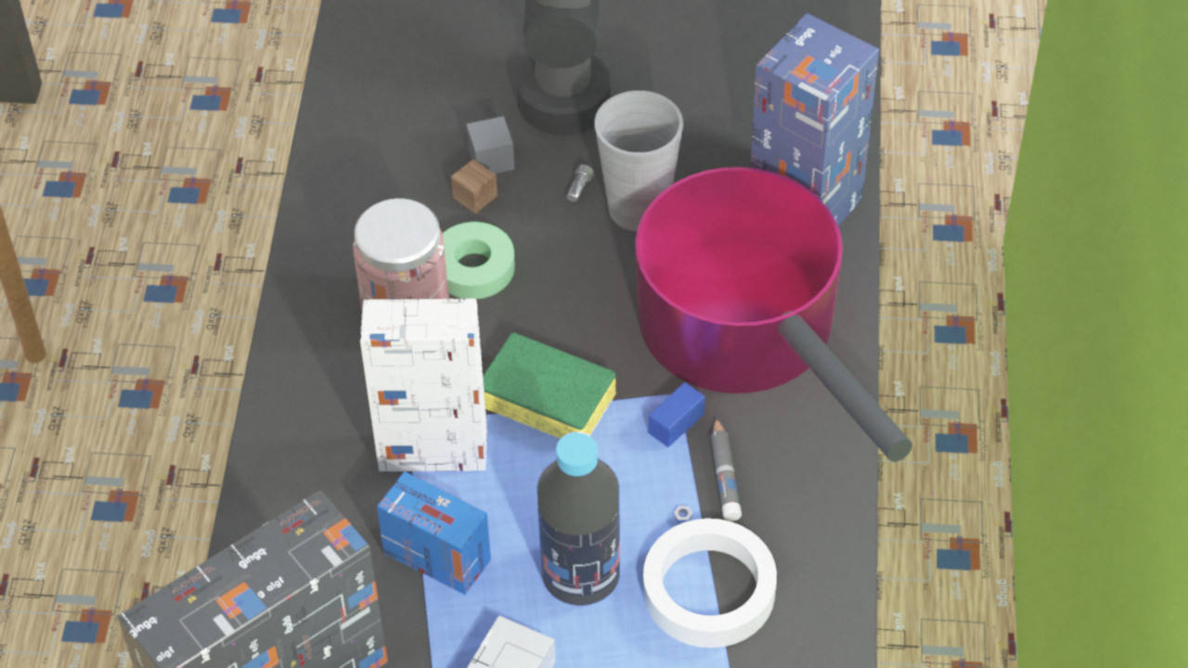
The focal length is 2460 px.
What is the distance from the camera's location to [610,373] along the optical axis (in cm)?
202.4

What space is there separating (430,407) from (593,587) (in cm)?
19.1

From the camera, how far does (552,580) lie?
6.262 feet

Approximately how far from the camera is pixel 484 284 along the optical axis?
2.10 m

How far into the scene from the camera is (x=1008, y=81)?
3555 mm

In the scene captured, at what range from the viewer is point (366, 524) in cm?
197.5

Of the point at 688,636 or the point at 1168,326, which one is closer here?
the point at 688,636

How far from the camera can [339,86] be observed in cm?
227.2

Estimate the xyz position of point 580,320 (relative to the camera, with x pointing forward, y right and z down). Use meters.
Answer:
(2.100, -0.011, -0.011)

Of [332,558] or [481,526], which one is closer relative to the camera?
[332,558]

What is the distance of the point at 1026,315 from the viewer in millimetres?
3060

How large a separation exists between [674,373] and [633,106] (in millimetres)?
239

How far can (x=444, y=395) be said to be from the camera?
1921mm

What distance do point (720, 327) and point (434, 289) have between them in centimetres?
24.3

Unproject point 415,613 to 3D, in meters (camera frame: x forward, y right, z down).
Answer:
(1.923, -0.140, 0.219)

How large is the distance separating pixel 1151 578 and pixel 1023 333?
1.03m

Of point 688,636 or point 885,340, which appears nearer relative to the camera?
point 688,636
